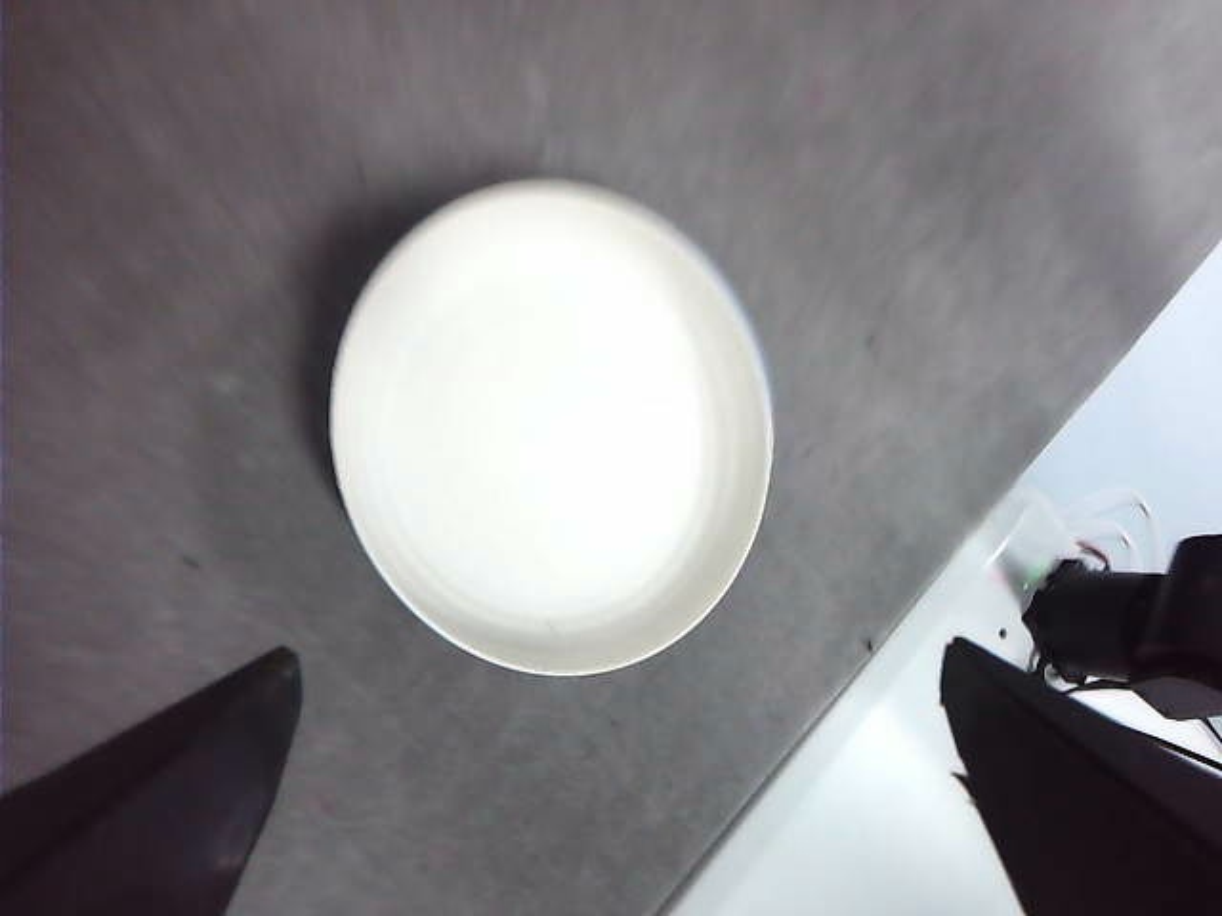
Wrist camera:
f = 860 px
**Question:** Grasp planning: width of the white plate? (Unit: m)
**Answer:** Approximately 0.202 m.

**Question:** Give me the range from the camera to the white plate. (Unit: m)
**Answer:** Approximately 0.388 m.

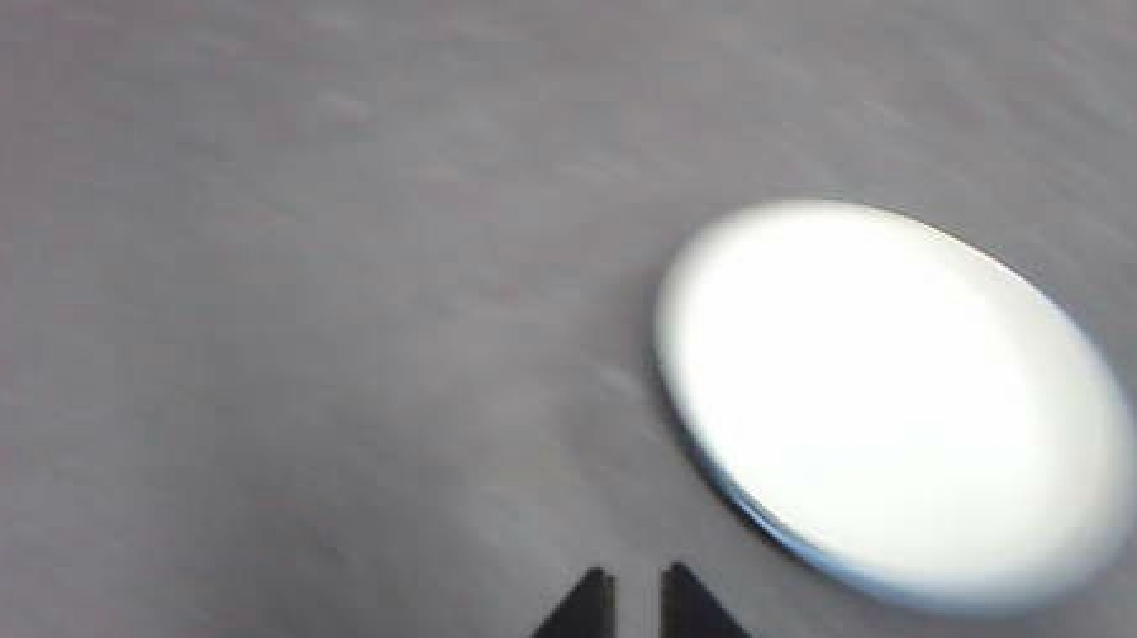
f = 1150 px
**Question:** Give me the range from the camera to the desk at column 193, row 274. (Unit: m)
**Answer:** Approximately 0.555 m.

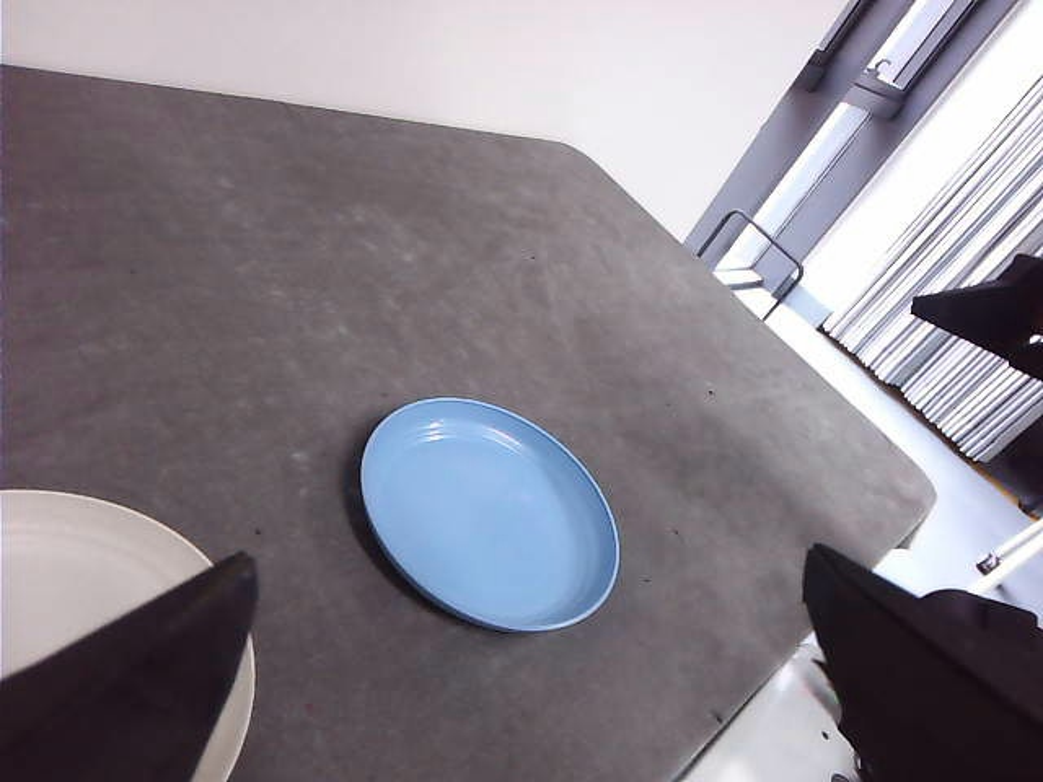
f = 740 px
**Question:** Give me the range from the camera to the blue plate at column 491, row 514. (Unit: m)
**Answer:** Approximately 0.539 m.

